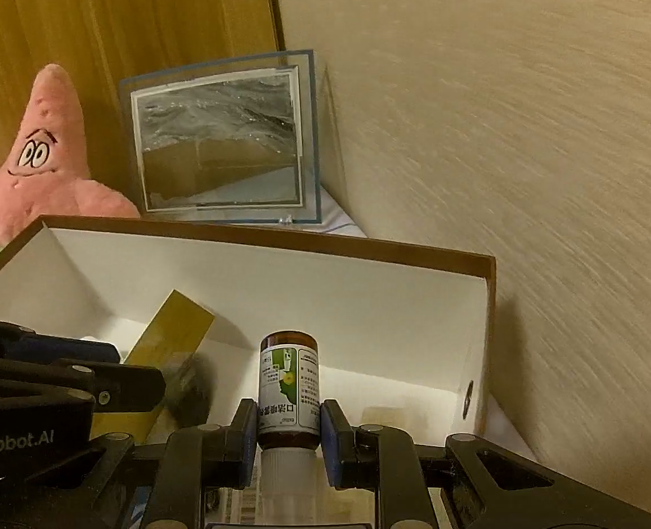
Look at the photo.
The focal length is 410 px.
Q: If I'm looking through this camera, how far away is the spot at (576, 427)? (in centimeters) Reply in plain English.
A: In camera coordinates, the spot at (576, 427) has a depth of 19.0 centimeters.
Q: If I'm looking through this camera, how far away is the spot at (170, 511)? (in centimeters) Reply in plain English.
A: In camera coordinates, the spot at (170, 511) has a depth of 5.6 centimeters.
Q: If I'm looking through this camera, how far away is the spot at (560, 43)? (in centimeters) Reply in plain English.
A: In camera coordinates, the spot at (560, 43) has a depth of 13.9 centimeters.
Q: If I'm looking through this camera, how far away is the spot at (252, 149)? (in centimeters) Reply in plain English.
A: In camera coordinates, the spot at (252, 149) has a depth of 40.4 centimeters.
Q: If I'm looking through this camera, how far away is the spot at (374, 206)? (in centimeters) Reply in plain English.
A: In camera coordinates, the spot at (374, 206) has a depth of 38.8 centimeters.
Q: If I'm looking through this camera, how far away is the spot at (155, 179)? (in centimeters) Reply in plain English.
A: In camera coordinates, the spot at (155, 179) has a depth of 43.3 centimeters.
